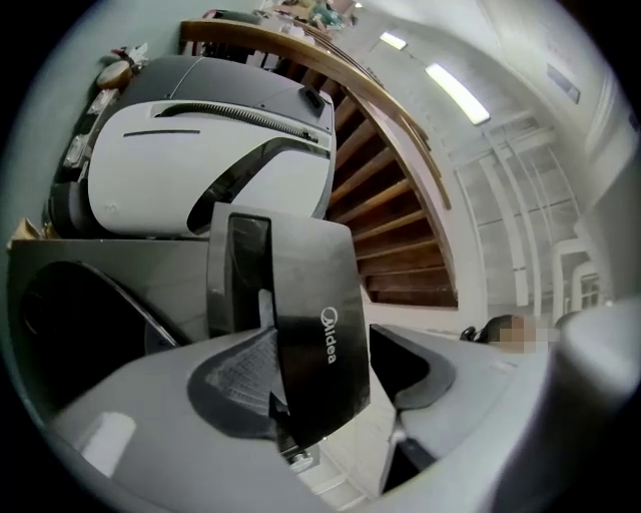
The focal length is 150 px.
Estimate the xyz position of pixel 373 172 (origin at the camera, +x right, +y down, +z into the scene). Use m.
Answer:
(0.444, -0.717, 1.198)

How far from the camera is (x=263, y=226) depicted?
0.112 meters

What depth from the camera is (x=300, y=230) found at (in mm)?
117

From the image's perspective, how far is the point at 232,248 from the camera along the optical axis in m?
0.103

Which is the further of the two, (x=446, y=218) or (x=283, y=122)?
(x=446, y=218)

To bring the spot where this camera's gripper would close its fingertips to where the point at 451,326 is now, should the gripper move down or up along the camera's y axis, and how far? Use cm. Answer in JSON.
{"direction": "down", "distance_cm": 62.4}

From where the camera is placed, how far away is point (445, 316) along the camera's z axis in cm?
114.5

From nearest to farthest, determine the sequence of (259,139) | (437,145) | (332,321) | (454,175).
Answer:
1. (332,321)
2. (259,139)
3. (454,175)
4. (437,145)

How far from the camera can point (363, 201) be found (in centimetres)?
135.4

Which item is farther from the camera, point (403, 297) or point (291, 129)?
point (403, 297)

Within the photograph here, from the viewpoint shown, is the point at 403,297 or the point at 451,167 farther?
the point at 403,297

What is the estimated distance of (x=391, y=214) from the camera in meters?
1.260

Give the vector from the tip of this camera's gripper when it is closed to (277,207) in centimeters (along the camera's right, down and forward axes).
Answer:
(-14.6, -19.7, 33.7)

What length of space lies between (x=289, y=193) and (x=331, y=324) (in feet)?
1.412

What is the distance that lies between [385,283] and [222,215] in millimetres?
1965

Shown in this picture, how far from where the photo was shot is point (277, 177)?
0.412m

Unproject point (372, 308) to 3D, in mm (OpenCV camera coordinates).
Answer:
(678, 739, 1948)

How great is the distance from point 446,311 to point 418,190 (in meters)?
1.137

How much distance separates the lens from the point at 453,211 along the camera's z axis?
111.1 cm

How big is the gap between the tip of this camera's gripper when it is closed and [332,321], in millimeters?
5

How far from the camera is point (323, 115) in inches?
17.71

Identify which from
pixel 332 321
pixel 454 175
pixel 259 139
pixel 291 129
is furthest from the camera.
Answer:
pixel 454 175

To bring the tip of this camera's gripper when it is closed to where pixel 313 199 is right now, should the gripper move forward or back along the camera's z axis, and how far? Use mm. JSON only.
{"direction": "forward", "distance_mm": 382}

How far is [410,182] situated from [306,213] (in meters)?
0.916

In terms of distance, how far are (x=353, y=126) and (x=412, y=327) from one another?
205.2 cm

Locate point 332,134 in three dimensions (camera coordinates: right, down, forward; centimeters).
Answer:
(3.6, -45.1, 48.1)

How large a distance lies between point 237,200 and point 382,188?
3.763 feet
